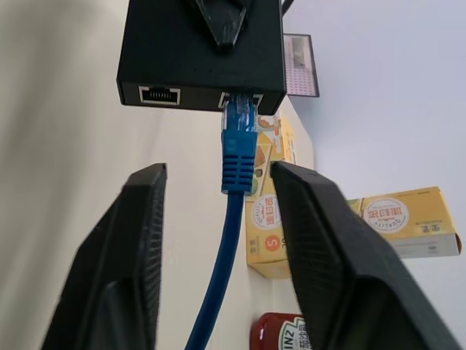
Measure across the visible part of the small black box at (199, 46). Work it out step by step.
Real size: about 5.6 cm
Edges: (123, 41), (283, 52)
Apparent size = sqrt((283 - 123)^2 + (52 - 41)^2) = 160 px
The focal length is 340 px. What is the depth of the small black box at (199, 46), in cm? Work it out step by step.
Depth = focal length * real size / apparent size = 340 * 5.6 / 160 = 11.9 cm
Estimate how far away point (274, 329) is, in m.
0.325
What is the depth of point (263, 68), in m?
0.116
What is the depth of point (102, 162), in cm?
22.6
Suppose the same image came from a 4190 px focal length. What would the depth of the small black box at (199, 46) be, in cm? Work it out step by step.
Depth = focal length * real size / apparent size = 4190 * 5.6 / 160 = 146.7 cm
